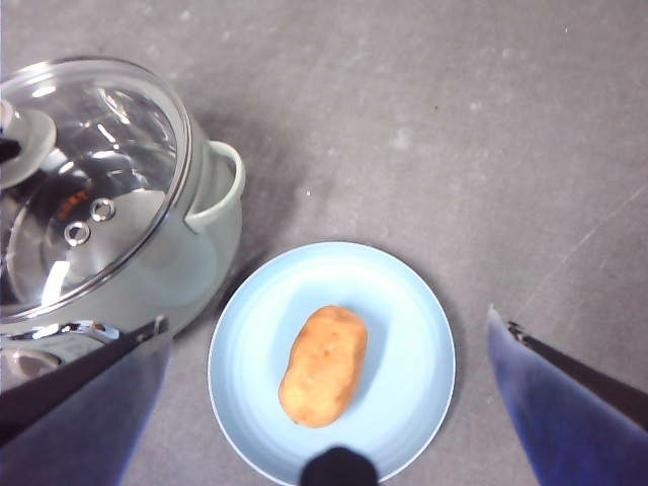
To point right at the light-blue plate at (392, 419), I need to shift 4.8 centimeters to the right and 18.7 centimeters down.
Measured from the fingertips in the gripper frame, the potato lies 0.8 centimeters to the left, 14.2 centimeters down and 15.8 centimeters forward.
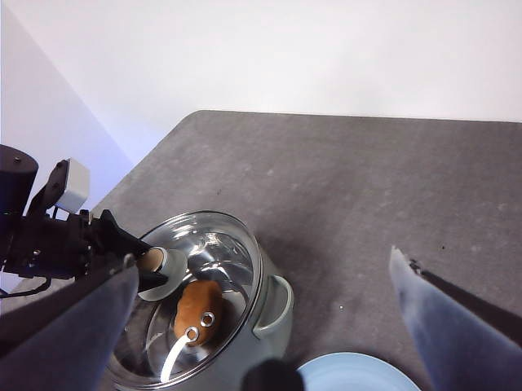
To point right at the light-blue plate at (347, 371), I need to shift 9.7 centimeters to the right and 28.8 centimeters down.
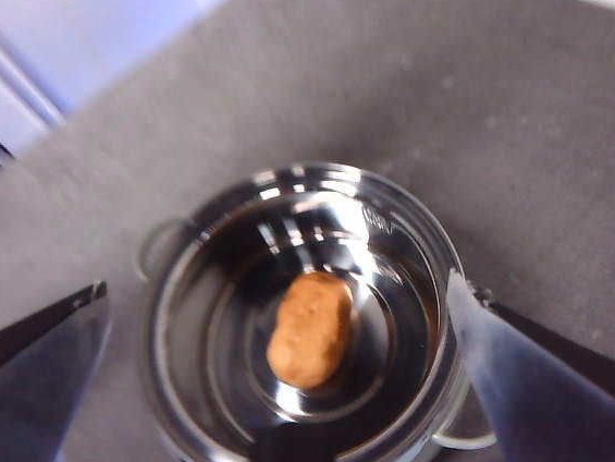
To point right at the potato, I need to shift 2.0 centimeters to the right and 15.2 centimeters down.
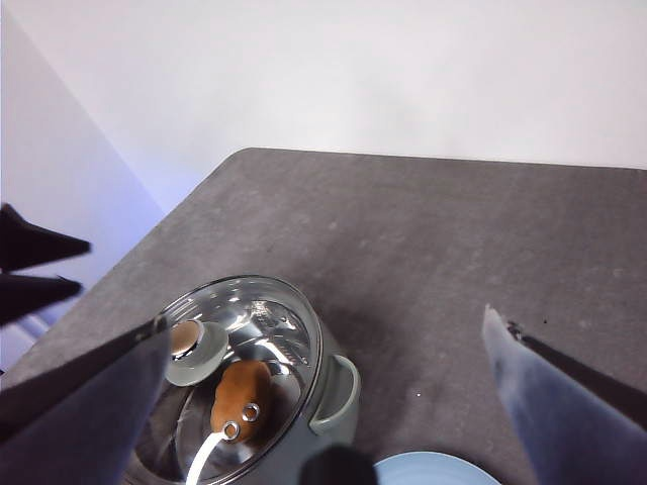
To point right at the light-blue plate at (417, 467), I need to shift 8.4 centimeters to the right and 29.6 centimeters down.
